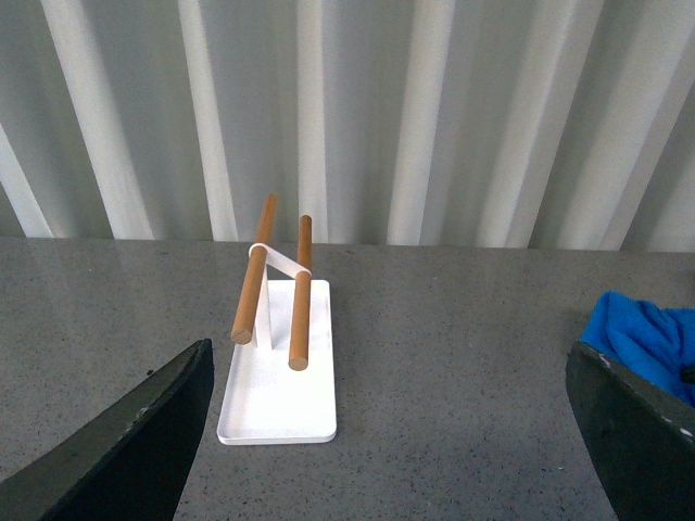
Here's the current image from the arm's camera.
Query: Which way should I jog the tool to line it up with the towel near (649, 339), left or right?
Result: right
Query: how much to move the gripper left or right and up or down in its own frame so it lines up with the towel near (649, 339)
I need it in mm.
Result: 296 millimetres right, 209 millimetres down
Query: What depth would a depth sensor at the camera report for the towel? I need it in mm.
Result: around 431 millimetres
